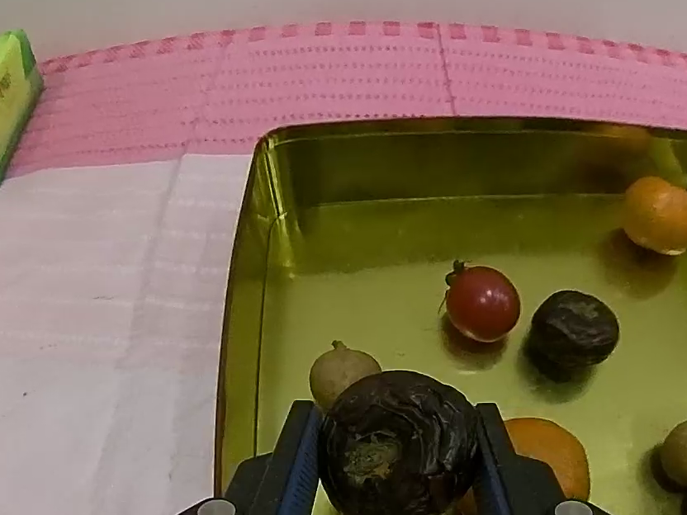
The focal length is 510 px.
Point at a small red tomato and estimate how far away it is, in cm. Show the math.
Position in the image: (483, 296)
Endpoints: (445, 297), (519, 310)
Apparent size = √((519 − 445)² + (310 − 297)²) = 75 px
Real size ≈ 2.8 cm
Depth = focal length × real size / apparent size = 510 × 2.8 / 75 = 19.0 cm
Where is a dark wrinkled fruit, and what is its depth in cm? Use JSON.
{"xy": [396, 446], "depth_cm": 10.3}
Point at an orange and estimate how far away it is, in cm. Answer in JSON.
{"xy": [662, 214], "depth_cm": 20.2}
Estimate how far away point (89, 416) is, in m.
0.173
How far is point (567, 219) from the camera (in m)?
0.239
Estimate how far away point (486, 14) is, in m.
0.348
